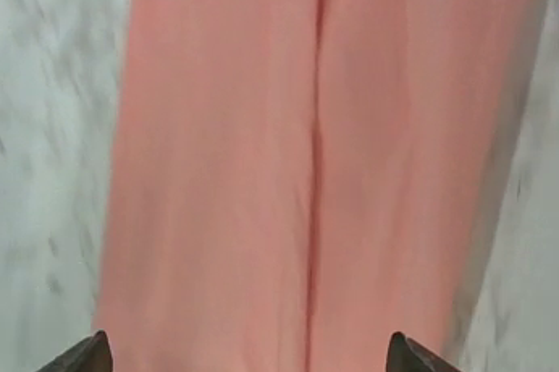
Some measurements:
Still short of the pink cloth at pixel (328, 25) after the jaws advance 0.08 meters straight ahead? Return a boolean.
True
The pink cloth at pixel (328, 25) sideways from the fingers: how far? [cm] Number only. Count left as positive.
-3.5
